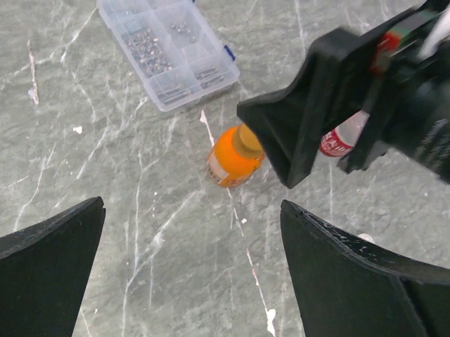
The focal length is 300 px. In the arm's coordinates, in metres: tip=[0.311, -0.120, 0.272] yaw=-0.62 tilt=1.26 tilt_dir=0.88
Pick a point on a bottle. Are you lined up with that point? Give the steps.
Bottle: pixel (236, 156)
Where the gripper would land, going straight down: (151, 255)
Offset right in the picture ≈ 0.081 m
Offset up in the picture ≈ 0.105 m
Picture right, in the arm's axes = (cos(yaw), sin(yaw)) = (cos(-0.62), sin(-0.62)) = (0.814, -0.581)
Picture up, in the arm's axes = (-sin(yaw), cos(yaw)) = (0.581, 0.814)
Move = offset right · picture right + offset up · picture up = 0.081 · (0.814, -0.581) + 0.105 · (0.581, 0.814) = (0.127, 0.038) m
Goal = tip + move = (0.311, -0.120) + (0.127, 0.038) = (0.438, -0.082) m
Length of the move = √(0.127² + 0.038²) = 0.133 m
Lined up (within 0.02 m)? 0.133 ≥ 0.02, so no
